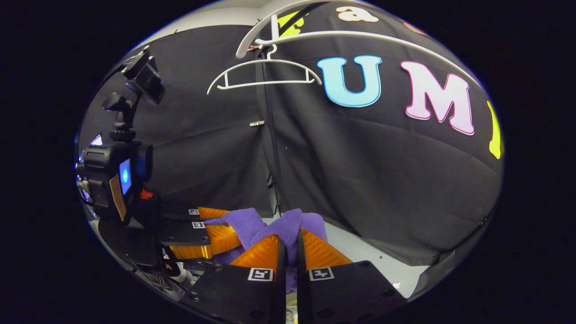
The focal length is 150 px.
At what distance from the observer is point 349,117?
55.4 cm

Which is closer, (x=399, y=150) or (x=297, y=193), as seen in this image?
(x=399, y=150)

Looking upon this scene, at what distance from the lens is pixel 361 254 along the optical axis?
67.0cm

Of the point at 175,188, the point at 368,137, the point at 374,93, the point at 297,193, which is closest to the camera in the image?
the point at 374,93

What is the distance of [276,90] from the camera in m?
0.696

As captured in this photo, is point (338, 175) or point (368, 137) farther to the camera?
point (338, 175)

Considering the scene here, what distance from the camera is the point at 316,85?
58.9 centimetres

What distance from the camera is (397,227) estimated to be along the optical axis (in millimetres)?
543

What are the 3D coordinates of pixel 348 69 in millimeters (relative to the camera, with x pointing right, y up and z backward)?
(258, 472, -460)

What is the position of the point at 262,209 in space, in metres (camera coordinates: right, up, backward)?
(-0.221, -0.424, -1.142)

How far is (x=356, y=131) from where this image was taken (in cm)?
56.0

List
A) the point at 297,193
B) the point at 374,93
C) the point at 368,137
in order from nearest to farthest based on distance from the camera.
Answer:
the point at 374,93 → the point at 368,137 → the point at 297,193

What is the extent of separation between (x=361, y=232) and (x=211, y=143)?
1.107 metres

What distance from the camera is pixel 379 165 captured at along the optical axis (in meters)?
0.541

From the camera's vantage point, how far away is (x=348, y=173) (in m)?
0.672

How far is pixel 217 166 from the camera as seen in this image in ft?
2.709

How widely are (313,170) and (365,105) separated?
20.88 inches

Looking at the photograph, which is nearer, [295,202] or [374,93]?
[374,93]

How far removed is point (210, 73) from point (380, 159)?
1084mm

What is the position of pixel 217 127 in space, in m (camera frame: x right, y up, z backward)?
(-0.420, 0.255, -0.749)

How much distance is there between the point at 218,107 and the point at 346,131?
0.718 metres

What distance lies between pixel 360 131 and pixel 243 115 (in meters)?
0.662

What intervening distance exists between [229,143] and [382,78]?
876 millimetres
